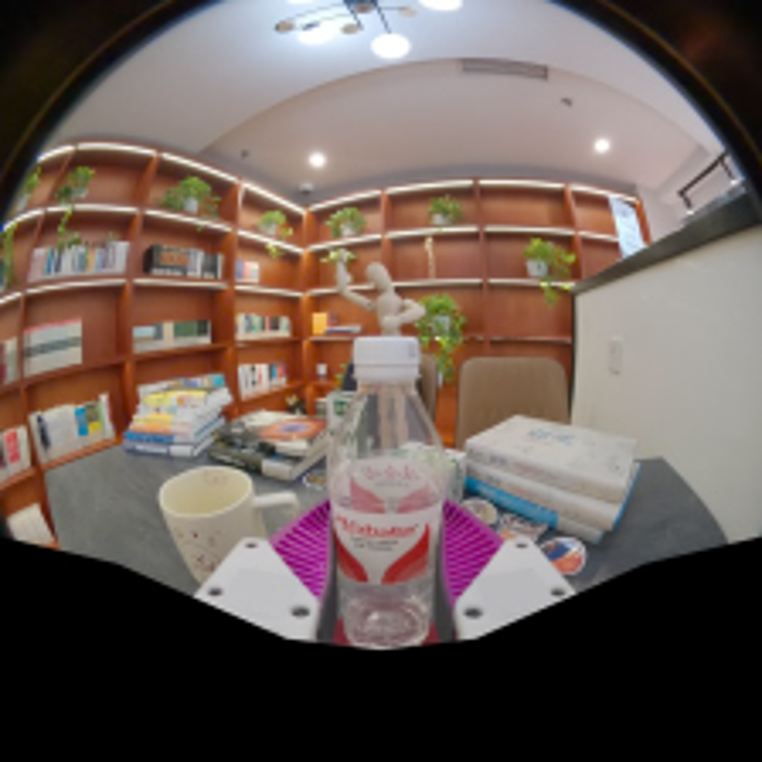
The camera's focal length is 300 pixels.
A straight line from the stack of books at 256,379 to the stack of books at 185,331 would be 0.760 m long.
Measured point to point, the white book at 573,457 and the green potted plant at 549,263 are 2.057 m apart.
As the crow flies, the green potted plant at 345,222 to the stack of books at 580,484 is 2.568 m.
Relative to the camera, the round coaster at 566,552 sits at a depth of 0.226 m.
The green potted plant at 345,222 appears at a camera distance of 2.298 m.
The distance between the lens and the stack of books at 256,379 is 2.235 m.
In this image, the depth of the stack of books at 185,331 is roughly 1.591 m.
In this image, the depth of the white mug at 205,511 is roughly 0.228 m.
